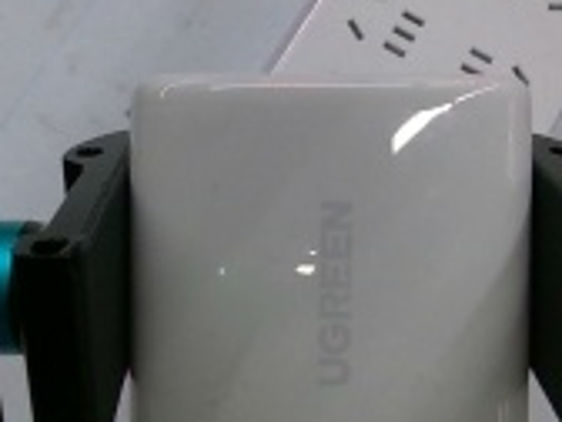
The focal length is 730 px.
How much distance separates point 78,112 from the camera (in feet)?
0.86

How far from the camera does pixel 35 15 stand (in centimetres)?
27.0

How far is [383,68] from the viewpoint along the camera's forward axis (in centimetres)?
23.5

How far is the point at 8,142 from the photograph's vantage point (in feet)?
0.86

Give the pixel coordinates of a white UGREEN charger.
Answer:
(322, 286)

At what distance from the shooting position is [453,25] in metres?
0.24

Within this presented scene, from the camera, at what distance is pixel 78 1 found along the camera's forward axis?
27.1cm

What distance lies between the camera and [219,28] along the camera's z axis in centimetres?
26.9

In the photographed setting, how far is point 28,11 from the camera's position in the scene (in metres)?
0.27
